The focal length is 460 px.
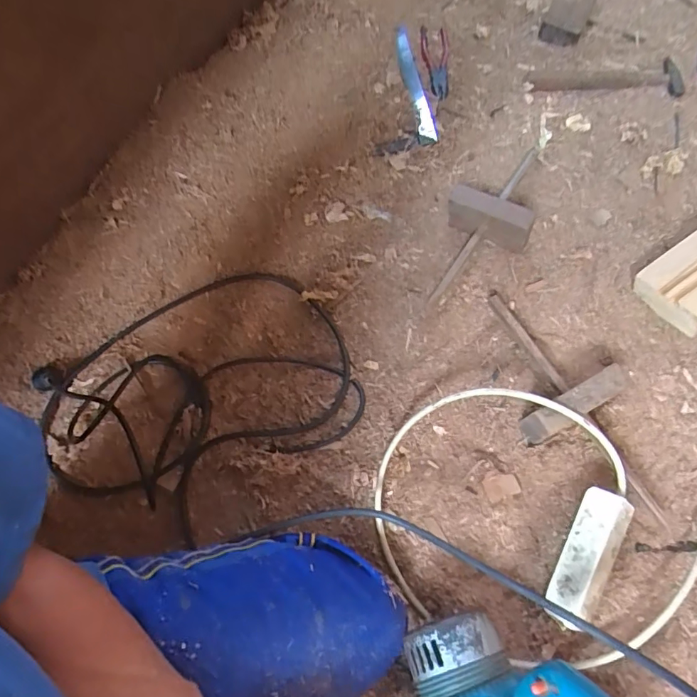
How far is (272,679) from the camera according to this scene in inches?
16.79

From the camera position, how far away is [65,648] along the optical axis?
0.323 meters

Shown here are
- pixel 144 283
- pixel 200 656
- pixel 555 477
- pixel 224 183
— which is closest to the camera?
pixel 200 656

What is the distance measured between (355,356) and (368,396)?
65mm

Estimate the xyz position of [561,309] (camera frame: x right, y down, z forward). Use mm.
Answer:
(323, -60, 704)

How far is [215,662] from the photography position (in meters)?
0.404

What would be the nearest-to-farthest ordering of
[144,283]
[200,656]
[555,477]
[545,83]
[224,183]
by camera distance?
1. [200,656]
2. [555,477]
3. [144,283]
4. [224,183]
5. [545,83]

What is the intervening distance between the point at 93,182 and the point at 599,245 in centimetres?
81.6

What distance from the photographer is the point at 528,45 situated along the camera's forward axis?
3.199ft

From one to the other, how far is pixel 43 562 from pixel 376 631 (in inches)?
13.02

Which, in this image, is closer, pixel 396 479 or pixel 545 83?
pixel 396 479

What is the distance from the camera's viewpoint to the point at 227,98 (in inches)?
33.52

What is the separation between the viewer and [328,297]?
73.1cm

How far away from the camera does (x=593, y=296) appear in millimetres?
710

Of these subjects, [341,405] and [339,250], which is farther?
[339,250]

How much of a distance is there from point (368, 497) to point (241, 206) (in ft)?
1.768

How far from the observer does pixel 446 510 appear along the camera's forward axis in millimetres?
617

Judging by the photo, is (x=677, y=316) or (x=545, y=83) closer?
(x=677, y=316)

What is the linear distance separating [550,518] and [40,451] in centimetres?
57.5

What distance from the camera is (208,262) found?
0.778 meters

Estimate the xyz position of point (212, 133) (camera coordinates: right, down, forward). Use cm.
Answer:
(-24.4, -38.5, 83.0)

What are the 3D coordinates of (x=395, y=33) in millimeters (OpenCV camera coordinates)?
(104, -691, 1017)

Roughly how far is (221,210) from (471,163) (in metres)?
0.466
